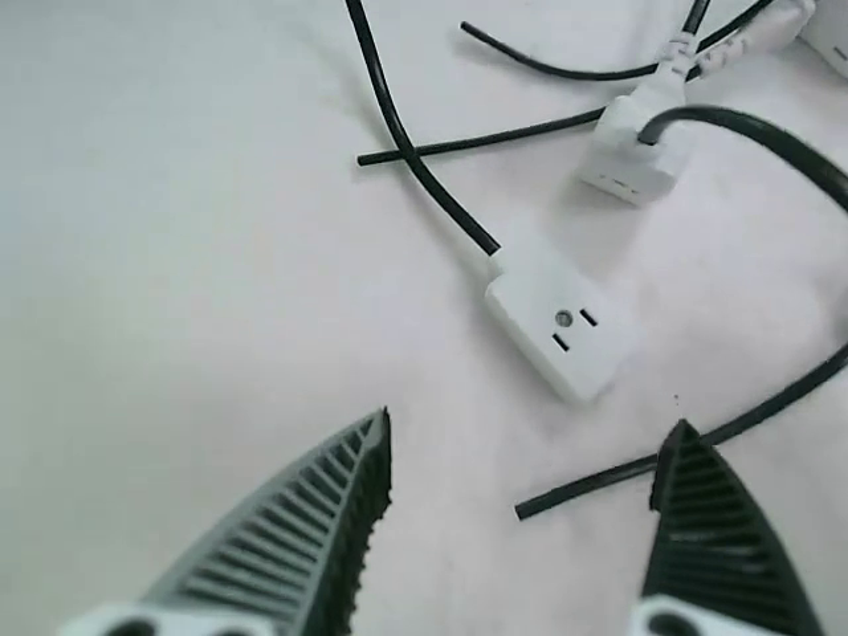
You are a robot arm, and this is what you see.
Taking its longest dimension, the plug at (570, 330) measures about 6 cm.
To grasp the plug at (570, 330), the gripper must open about 3 cm.
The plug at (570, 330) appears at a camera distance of 19 cm.
